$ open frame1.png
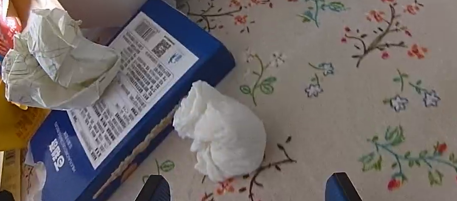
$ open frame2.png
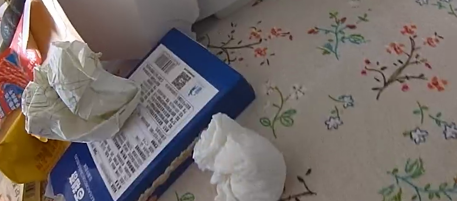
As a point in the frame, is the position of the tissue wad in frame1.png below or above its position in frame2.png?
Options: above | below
above
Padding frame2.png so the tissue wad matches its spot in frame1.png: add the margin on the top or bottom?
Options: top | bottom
bottom
